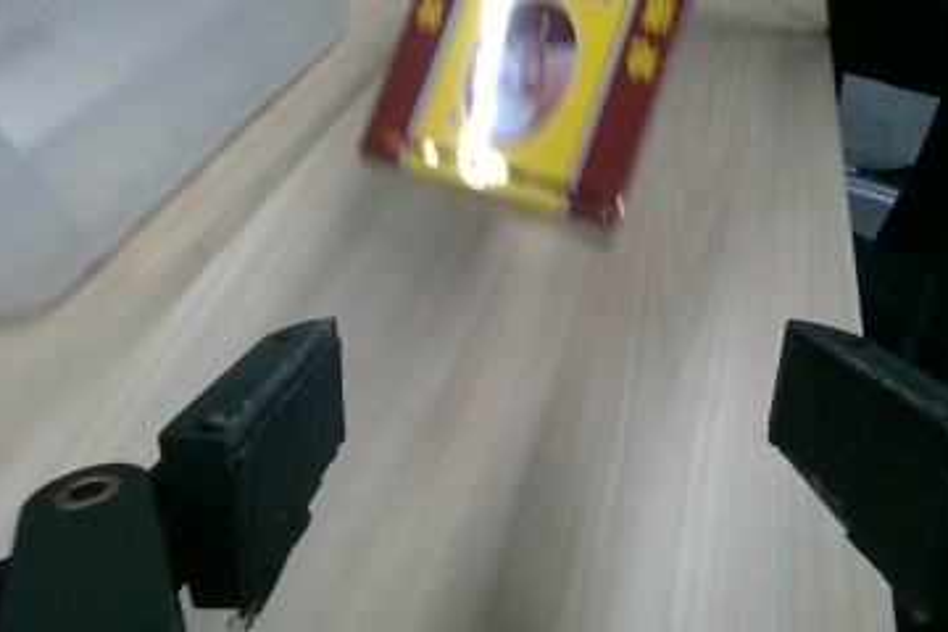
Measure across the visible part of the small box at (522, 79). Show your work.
True size: about 7.1 cm
Edges: (400, 44), (645, 116)
Size in the image = sqrt((645 - 400)^2 + (116 - 44)^2) = 255 px
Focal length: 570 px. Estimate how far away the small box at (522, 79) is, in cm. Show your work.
Distance from the camera = focal length * true size / size in the image = 570 * 7.1 / 255 = 15.9 cm
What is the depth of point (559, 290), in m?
0.206
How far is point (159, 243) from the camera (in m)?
0.197
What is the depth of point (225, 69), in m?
0.207
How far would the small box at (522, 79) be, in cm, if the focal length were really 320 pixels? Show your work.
Distance from the camera = focal length * true size / size in the image = 320 * 7.1 / 255 = 8.9 cm
